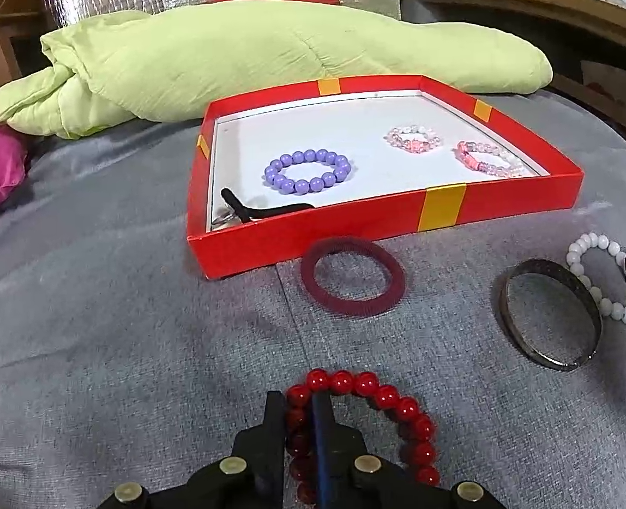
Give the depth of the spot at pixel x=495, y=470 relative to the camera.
That's 9.0 centimetres.
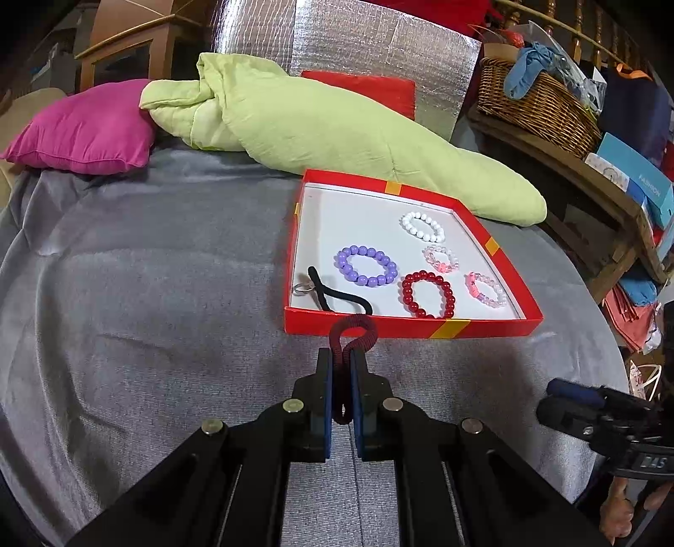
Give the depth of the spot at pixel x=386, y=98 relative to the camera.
That's 71.7 centimetres.
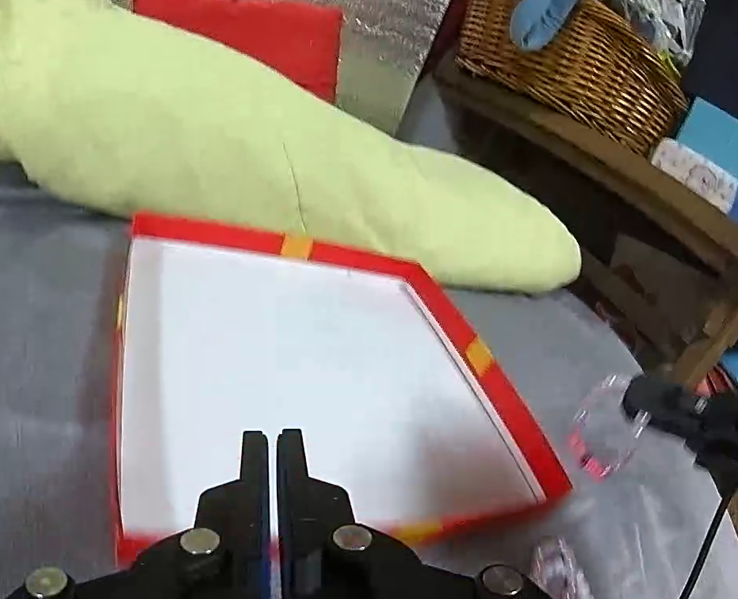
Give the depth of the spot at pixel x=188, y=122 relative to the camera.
That's 35.0 centimetres.
